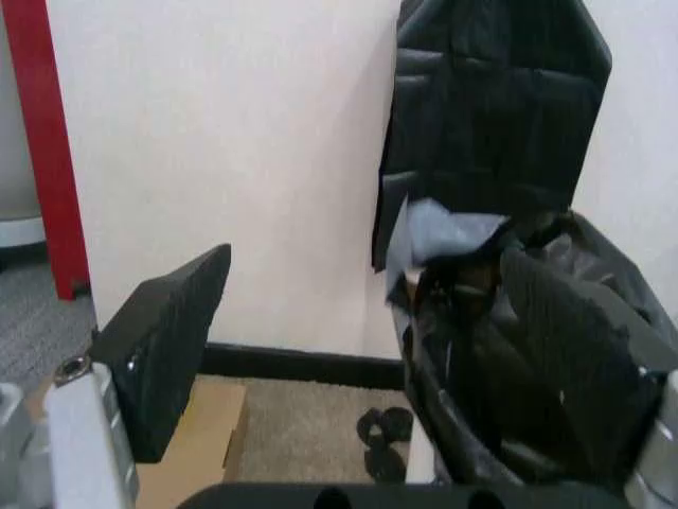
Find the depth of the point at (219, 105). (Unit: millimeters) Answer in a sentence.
The point at (219, 105) sits 493 millimeters from the camera.
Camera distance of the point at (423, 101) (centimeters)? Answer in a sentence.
The point at (423, 101) lies at roughly 45.4 centimeters from the camera.
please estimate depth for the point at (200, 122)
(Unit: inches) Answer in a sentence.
From the lens, the point at (200, 122) is about 19.7 inches away.
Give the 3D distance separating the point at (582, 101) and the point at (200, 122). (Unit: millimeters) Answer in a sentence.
The straight-line distance between the point at (582, 101) and the point at (200, 122) is 528 millimeters.
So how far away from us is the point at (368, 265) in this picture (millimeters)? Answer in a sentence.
The point at (368, 265) sits 569 millimeters from the camera.
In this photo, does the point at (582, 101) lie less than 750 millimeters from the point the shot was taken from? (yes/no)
yes
